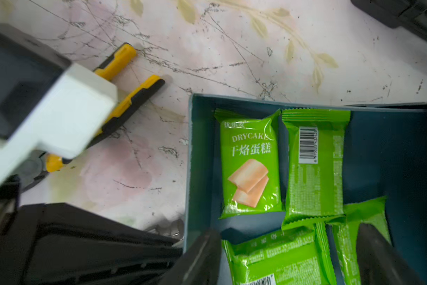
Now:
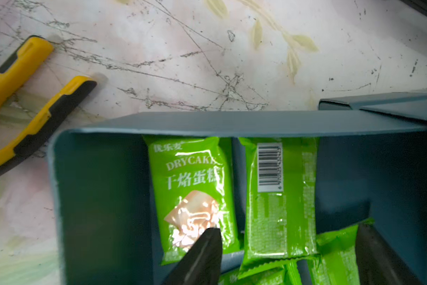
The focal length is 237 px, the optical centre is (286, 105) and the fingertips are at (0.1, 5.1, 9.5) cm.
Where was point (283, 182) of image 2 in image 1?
[318, 157]
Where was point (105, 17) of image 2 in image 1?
[176, 32]
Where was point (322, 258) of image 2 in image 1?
[346, 223]
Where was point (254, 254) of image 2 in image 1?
[294, 212]
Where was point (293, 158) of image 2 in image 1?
[326, 139]
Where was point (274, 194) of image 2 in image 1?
[311, 166]
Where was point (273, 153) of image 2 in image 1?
[311, 134]
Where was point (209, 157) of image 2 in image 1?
[263, 134]
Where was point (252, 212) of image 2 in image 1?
[293, 178]
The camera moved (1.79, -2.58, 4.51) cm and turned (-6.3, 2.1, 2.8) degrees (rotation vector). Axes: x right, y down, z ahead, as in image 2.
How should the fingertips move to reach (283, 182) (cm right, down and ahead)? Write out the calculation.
Match in image 1: (318, 157)
Lens distortion: small
With the camera's turn undone = (318, 157) rotated by (6.3, -2.1, -2.8) degrees = (311, 129)
Disparity in y = 129 - 182 = -53 px
Pixels from centre = 129 - 105 = 24 px
Depth = (focal length * move down - pixels from centre * move ahead) / disparity = (237 * (-2.58) - 24 * 4.51) / (-53) = (-611.46 - 108.24) / (-53) = -719.7 / (-53) = 13.6 cm
Right of the camera: about -0.2 cm
Down from the camera: about 4.1 cm
From the fingertips = (right, down, depth) - fingertips = (-0.2, 4.1, 13.6) - (0.1, 5.1, 9.5) = (-0.3, -1.0, 4.1) cm
Would closing now pinch that exact spot? no
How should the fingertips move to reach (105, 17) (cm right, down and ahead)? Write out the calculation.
Match in image 1: (176, 32)
Lens distortion: small
With the camera's turn undone = (176, 32) rotated by (6.3, -2.1, -2.8) degrees = (156, 7)
Disparity in x = 156 - 105 = 51 px
Pixels from centre = 156 - 286 = -130 px
Depth = (focal length * move right - pixels from centre * move ahead) / disparity = (237 * 1.79 - (-130) * 4.51) / 51 = (424.23 - (-586.3)) / 51 = 1010.53 / 51 = 19.8 cm
Right of the camera: about -15.2 cm
Down from the camera: about -6.9 cm
From the fingertips = (right, down, depth) - fingertips = (-15.2, -6.9, 19.8) - (0.1, 5.1, 9.5) = (-15.3, -12.0, 10.3) cm
Would closing now pinch that exact spot? no
